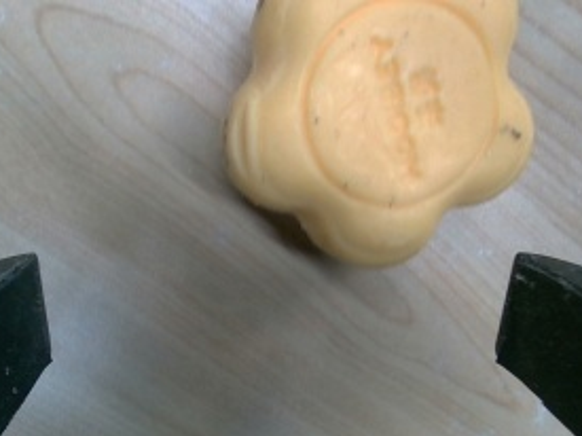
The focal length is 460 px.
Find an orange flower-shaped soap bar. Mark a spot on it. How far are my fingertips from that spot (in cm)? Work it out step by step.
Where the fingertips would meet: pixel (282, 289), depth ≈ 11.2 cm
Orange flower-shaped soap bar: pixel (379, 136), depth ≈ 8.5 cm
Ahead = object depth - fingertip depth = 8.5 - 11.2 = -2.7 cm
Right of the fingertips ≈ 1.6 cm
Down from the fingertips ≈ -3.0 cm
Distance = sqrt(ahead^2 + right^2 + down^2) = sqrt((-2.7)^2 + 1.6^2 + (-3.0)^2) = 4.3 cm
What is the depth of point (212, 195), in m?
0.12
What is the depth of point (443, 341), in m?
0.14
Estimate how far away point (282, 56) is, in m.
0.09
